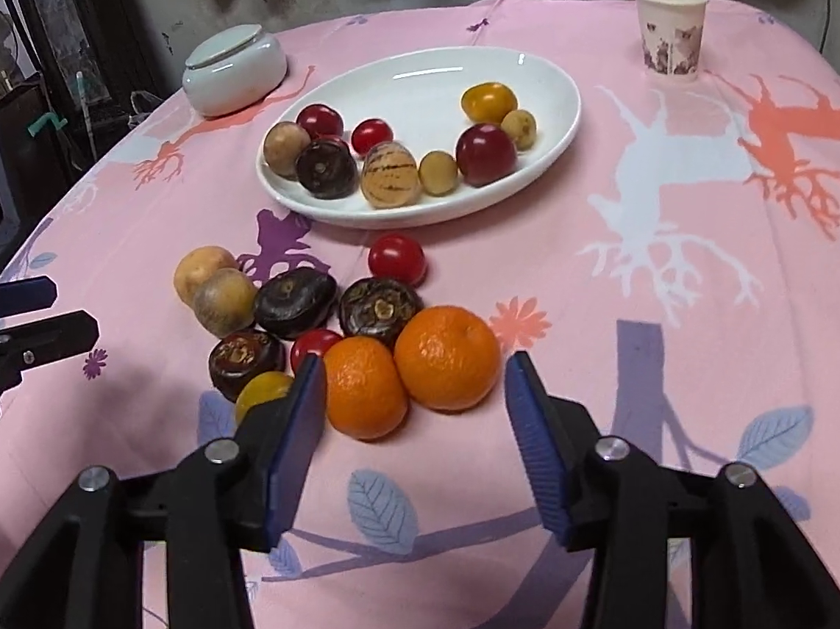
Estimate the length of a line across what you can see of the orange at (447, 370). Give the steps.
Actual size ≈ 4.5 cm
Edge pixels: (447, 306), (447, 411)
Apparent size = 411 - 306 = 105 px
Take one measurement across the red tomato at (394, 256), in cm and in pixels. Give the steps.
Actual size ≈ 3.3 cm
Edge pixels: (369, 250), (426, 264)
Apparent size = √((426 - 369)² + (264 - 250)²) = 59 px
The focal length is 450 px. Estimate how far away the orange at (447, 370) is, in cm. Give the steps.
Distance = focal length · actual size / apparent size = 450 · 4.5 / 105 = 19.3 cm
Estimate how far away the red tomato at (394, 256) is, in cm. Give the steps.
Distance = focal length · actual size / apparent size = 450 · 3.3 / 59 = 25.2 cm
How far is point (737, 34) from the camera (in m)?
0.395
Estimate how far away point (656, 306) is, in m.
0.208
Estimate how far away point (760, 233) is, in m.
0.213
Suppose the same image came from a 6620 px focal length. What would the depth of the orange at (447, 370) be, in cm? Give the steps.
Distance = focal length · actual size / apparent size = 6620 · 4.5 / 105 = 283.7 cm
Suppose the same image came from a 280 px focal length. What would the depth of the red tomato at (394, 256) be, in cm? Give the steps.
Distance = focal length · actual size / apparent size = 280 · 3.3 / 59 = 15.7 cm
